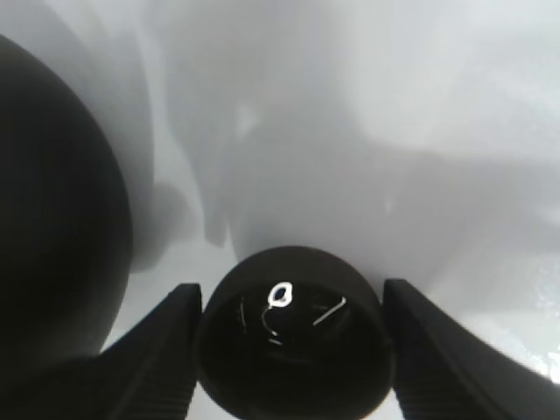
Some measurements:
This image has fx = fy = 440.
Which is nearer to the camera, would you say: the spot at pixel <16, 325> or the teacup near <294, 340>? the spot at pixel <16, 325>
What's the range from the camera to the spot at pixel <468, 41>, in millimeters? 127 millimeters
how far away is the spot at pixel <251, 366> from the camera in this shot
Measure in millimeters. 133 millimeters
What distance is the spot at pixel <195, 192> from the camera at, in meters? 0.165 meters
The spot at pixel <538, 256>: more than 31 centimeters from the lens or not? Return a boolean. false
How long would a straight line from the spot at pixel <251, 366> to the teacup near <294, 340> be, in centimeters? 2.1 centimeters
